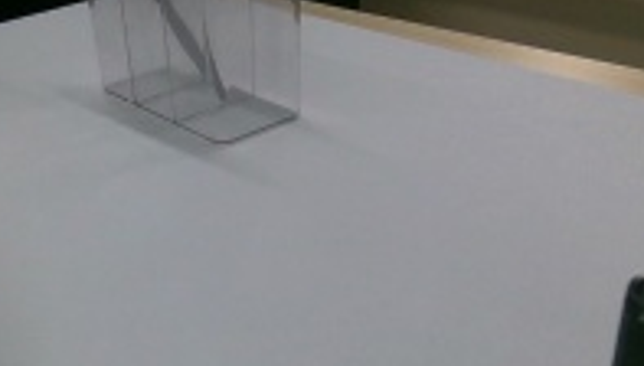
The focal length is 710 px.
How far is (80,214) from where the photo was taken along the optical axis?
30.7cm

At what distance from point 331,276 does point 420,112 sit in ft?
0.54

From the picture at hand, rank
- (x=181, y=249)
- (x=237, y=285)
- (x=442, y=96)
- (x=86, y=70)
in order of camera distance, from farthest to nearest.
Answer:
(x=86, y=70)
(x=442, y=96)
(x=181, y=249)
(x=237, y=285)

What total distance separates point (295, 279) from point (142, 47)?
18.9 cm

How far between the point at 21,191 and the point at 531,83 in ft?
0.96

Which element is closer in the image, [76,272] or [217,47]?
[76,272]

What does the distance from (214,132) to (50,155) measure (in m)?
0.09

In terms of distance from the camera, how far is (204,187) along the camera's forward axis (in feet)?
1.08

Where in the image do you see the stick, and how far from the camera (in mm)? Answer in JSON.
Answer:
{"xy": [171, 4], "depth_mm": 356}

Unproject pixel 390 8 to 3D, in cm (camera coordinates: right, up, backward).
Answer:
(14.4, 38.5, -167.2)

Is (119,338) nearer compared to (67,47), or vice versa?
(119,338)

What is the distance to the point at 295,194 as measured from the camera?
1.061 ft

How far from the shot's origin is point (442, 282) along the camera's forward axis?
0.26 m

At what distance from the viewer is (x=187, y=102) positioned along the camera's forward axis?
37.6cm

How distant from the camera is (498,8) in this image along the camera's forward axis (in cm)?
154.4

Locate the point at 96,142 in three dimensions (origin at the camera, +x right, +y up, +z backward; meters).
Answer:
(-0.122, 0.022, -0.376)

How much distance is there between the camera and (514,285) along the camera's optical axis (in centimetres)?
26.2

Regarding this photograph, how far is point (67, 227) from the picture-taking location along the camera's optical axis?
0.976ft
